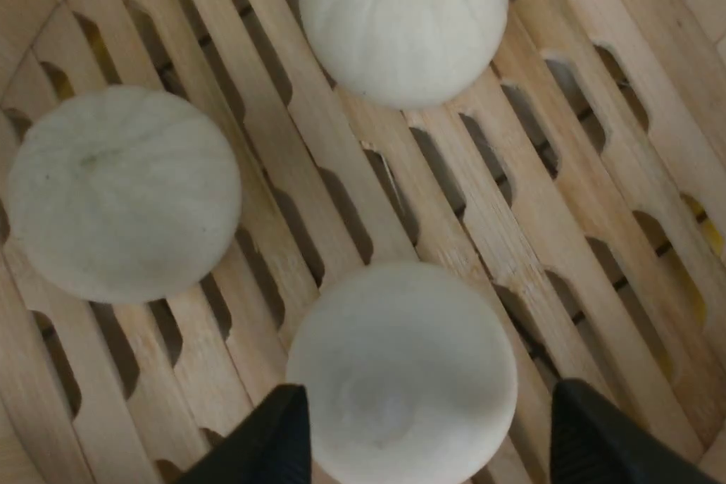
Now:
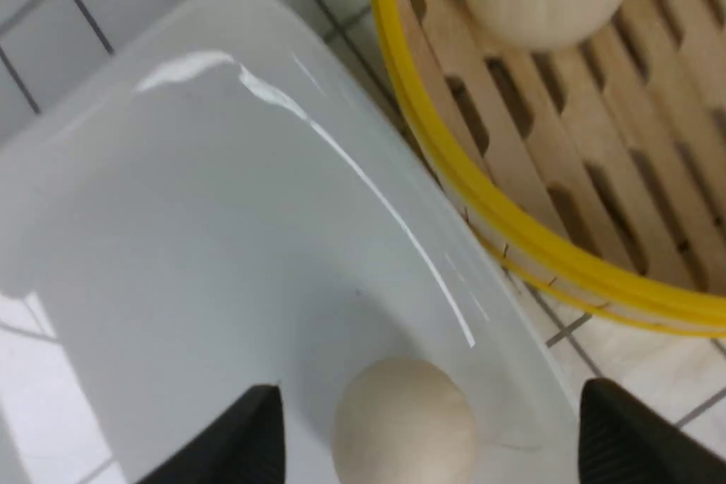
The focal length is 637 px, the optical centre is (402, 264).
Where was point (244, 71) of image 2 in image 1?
out of view
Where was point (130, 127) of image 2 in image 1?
out of view
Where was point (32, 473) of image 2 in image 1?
out of view
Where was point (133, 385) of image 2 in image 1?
out of view
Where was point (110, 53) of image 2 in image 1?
out of view
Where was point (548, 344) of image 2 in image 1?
out of view
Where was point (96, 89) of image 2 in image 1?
out of view
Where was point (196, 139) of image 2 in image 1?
out of view
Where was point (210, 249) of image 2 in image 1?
out of view
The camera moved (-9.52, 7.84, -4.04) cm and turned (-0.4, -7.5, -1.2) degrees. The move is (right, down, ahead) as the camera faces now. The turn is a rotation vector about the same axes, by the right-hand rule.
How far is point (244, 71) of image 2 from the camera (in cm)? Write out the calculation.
In image 1: out of view, so can't triangulate
Depth by eye ≈ 26.3 cm
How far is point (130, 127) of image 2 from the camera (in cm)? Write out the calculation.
In image 1: out of view, so can't triangulate
Depth by eye ≈ 27.2 cm
